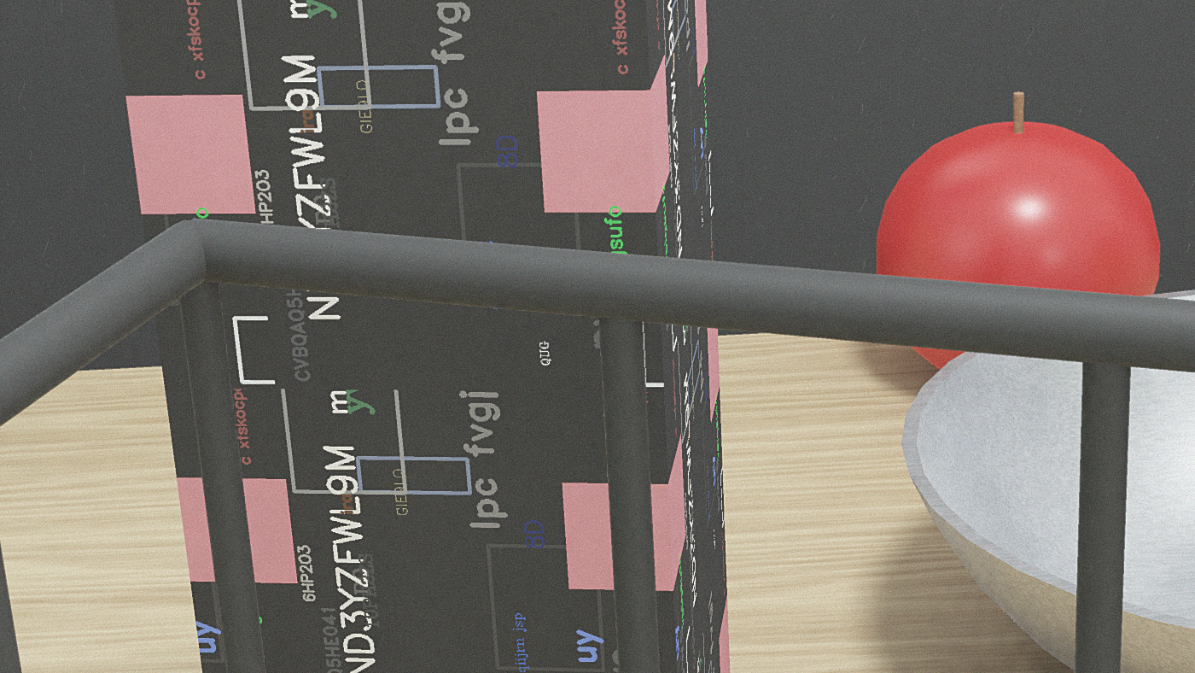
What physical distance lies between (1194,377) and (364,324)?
27.6 centimetres

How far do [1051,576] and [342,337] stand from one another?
159mm

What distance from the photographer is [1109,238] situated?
58.6 centimetres

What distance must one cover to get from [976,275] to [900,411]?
0.149 feet

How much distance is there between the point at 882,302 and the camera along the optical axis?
0.774ft

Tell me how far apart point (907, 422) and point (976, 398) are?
33 mm

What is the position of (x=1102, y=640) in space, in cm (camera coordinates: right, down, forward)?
(5.1, 3.1, 24.2)

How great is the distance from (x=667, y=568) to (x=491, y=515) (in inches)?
1.01

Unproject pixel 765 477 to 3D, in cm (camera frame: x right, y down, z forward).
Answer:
(4.1, 3.4, 58.0)

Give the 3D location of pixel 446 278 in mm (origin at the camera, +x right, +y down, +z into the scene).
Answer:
(-16, -6, 252)

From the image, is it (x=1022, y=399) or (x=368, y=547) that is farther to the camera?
(x=1022, y=399)

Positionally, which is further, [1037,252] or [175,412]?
[1037,252]

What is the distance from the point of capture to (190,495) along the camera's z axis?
1.111 ft

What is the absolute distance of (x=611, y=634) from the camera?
33.8cm

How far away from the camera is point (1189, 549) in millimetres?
524

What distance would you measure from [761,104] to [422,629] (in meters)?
0.61

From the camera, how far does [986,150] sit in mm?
597

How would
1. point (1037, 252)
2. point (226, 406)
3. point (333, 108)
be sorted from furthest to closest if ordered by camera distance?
point (1037, 252) → point (333, 108) → point (226, 406)

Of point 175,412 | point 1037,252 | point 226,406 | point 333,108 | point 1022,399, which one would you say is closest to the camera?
point 226,406

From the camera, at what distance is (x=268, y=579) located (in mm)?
342

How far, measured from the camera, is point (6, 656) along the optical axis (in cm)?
23.5

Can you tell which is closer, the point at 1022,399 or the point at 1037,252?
the point at 1022,399

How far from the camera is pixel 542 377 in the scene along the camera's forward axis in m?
0.32
